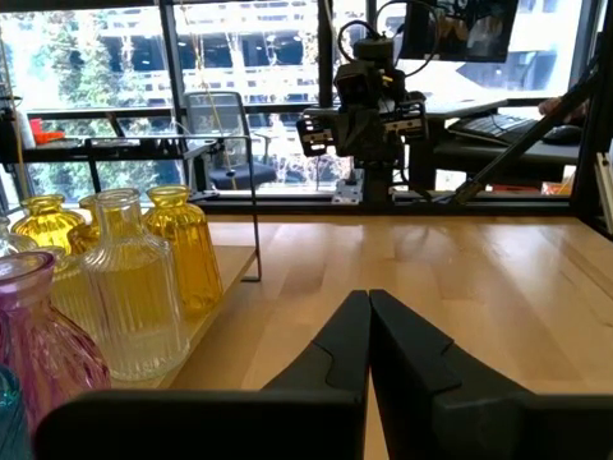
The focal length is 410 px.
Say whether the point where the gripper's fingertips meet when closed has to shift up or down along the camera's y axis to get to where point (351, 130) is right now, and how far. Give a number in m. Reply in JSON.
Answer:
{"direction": "up", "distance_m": 0.152}

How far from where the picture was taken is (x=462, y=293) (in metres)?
0.460

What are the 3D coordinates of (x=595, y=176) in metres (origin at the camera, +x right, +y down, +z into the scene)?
(0.466, -0.085, 0.639)

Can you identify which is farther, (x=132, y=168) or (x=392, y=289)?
(x=132, y=168)

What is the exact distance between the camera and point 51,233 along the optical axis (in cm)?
36.3

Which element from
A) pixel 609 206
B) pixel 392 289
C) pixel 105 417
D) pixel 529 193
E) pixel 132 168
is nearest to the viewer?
pixel 105 417

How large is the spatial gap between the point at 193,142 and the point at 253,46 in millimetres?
906

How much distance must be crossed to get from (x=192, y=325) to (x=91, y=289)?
0.287 feet

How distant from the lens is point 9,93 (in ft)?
6.270

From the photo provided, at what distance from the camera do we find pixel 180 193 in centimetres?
34.7

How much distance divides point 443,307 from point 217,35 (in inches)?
106.50

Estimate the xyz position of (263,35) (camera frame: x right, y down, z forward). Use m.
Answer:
(-0.269, -1.240, 2.659)

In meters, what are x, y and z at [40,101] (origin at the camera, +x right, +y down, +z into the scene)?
(-1.739, -0.840, 2.784)

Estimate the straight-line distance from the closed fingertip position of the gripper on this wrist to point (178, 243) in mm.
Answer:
261

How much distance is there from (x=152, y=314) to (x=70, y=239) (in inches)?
4.98

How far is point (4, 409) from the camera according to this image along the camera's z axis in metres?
0.170

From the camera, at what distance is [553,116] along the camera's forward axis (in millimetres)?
650

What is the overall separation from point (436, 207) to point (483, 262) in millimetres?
194

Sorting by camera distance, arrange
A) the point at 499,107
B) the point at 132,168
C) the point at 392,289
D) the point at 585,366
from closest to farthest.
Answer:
1. the point at 585,366
2. the point at 392,289
3. the point at 499,107
4. the point at 132,168

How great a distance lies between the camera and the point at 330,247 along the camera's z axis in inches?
23.64

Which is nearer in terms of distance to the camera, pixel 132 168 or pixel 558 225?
pixel 558 225

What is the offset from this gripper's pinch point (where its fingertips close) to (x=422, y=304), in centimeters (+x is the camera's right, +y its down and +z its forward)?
(11.0, 6.0, 33.2)

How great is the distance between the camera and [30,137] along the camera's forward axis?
2007 millimetres

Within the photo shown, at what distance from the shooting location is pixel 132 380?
288 mm

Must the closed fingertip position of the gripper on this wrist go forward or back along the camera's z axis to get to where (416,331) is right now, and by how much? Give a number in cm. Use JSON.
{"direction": "back", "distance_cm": 3.1}

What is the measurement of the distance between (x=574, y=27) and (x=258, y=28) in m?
2.048

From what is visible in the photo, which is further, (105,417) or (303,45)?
(303,45)
